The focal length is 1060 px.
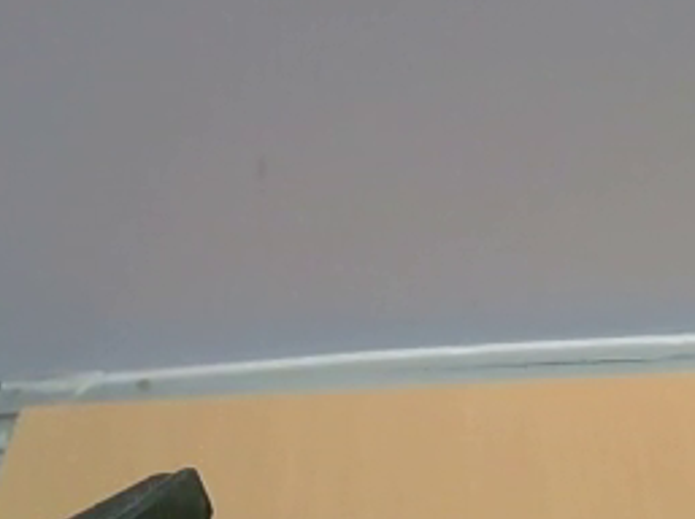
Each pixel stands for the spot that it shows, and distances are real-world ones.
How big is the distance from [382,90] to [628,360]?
22.5 cm

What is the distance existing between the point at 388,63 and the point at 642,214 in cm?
16.8

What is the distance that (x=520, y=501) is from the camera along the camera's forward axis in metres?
0.545

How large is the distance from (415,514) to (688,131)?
254 millimetres

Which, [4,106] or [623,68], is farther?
[4,106]

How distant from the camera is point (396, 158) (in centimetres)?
58.7

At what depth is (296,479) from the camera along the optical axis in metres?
0.581

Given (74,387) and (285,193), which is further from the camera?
(74,387)

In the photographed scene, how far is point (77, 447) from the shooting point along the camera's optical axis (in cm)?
62.4

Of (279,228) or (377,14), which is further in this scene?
(279,228)

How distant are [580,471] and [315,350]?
0.190 metres

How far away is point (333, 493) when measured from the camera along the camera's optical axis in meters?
0.569

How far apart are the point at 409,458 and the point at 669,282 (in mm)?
190

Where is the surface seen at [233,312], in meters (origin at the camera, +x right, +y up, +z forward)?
(-0.066, -0.033, 0.654)

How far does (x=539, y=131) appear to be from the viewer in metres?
0.571

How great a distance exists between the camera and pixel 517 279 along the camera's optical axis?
62.8cm

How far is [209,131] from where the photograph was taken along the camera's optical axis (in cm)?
58.5

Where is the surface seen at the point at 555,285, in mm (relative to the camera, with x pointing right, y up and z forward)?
(125, -15, 628)

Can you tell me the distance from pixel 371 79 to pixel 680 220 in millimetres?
193

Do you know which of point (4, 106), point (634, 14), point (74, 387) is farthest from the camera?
point (74, 387)

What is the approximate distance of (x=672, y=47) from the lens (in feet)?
1.764

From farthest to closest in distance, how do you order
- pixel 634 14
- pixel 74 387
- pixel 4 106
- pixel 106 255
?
1. pixel 74 387
2. pixel 106 255
3. pixel 4 106
4. pixel 634 14

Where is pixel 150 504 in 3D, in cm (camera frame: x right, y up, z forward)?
(-2.4, -3.0, 13.4)
